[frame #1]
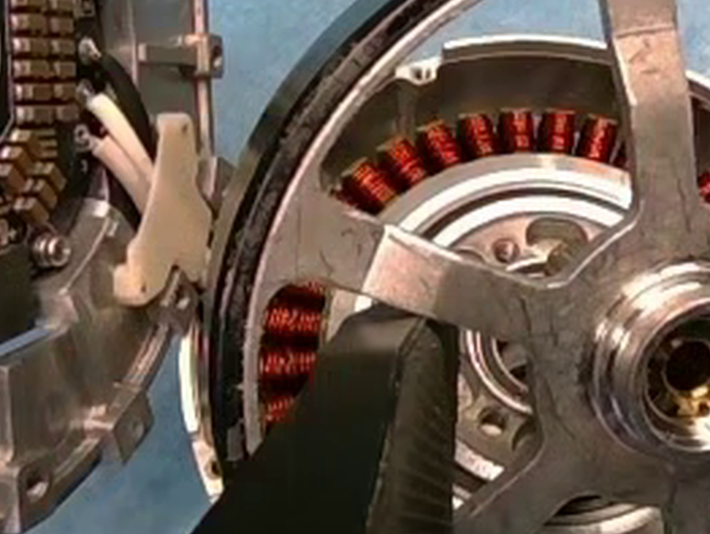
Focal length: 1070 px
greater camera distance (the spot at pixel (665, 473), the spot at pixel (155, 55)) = The spot at pixel (155, 55).
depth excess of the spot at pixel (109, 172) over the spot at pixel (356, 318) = 3.7 cm.
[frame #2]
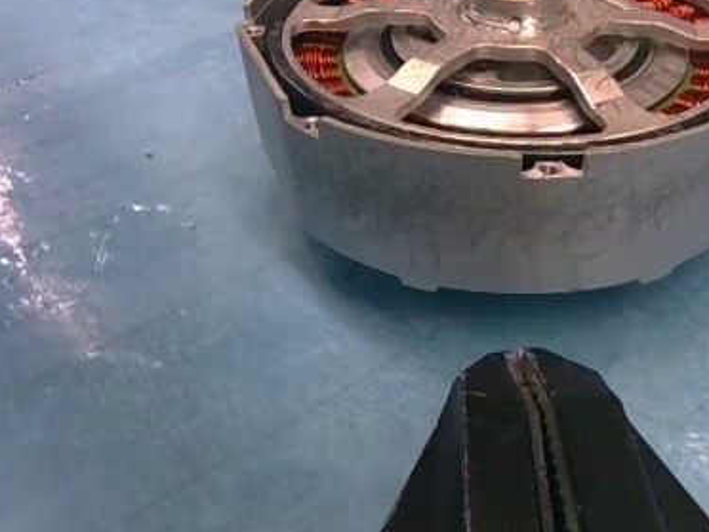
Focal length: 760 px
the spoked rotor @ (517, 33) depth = 12.3 cm.
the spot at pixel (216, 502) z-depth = 9.8 cm.
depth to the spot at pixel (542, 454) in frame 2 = 7.1 cm.
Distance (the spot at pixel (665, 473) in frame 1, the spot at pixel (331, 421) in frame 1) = 4.2 cm.
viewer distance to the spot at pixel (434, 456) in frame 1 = 9.0 cm.
